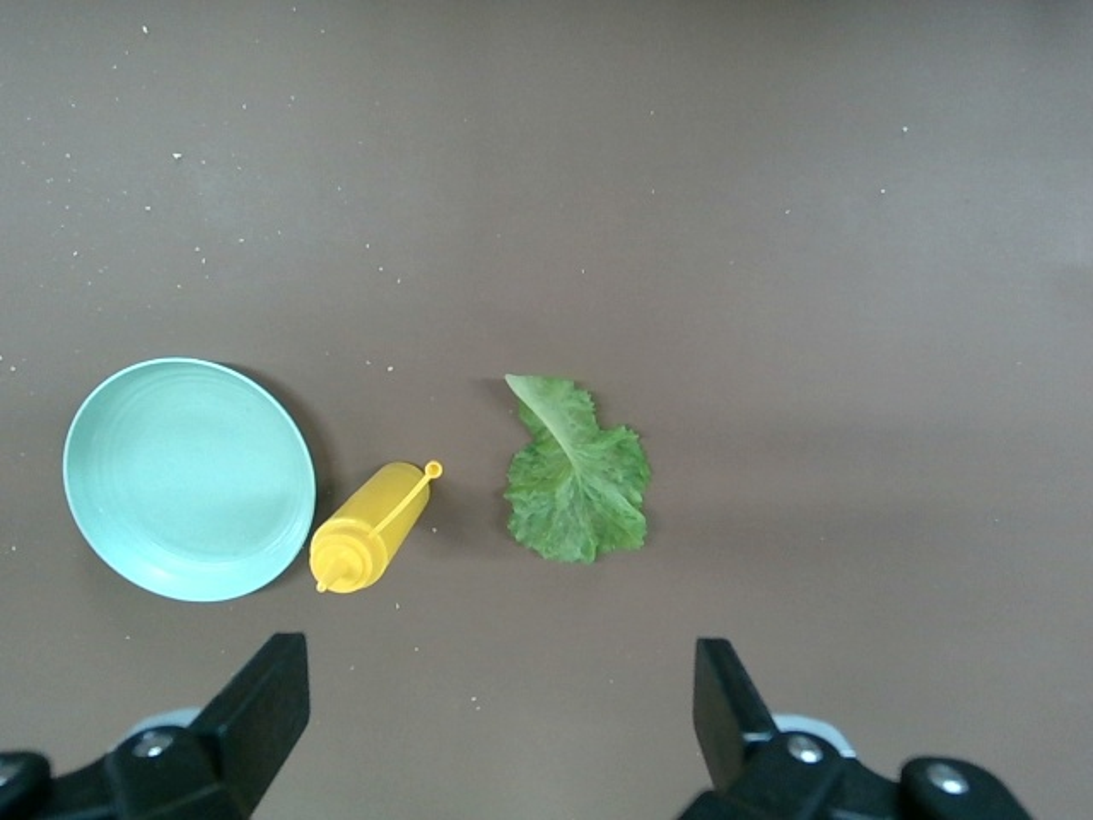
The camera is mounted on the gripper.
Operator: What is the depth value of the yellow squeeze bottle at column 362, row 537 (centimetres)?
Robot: Roughly 39 cm
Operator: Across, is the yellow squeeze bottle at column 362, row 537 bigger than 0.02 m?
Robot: Yes
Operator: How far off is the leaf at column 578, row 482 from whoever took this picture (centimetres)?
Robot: Roughly 52 cm
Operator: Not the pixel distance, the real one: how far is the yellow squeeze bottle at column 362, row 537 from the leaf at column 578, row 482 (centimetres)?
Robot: Roughly 19 cm
